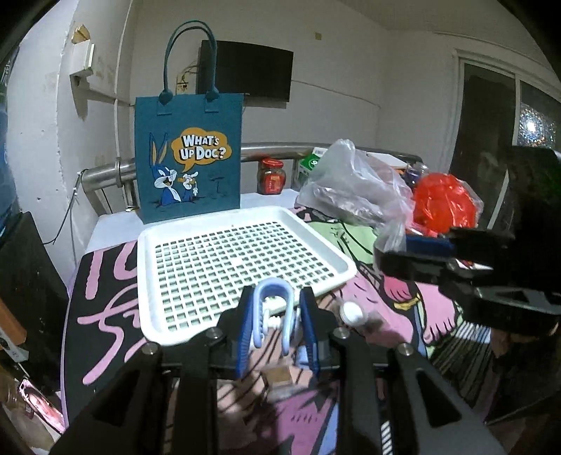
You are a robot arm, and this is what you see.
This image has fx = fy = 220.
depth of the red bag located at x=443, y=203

0.385 metres, roughly.

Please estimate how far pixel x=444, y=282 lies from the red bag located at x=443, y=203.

The distance is about 0.415 metres.

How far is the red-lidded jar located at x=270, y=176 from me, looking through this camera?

Somewhere near 0.620 metres.

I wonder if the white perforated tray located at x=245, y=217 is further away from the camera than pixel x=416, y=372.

yes

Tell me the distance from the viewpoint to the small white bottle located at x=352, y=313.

Around 0.263 metres.

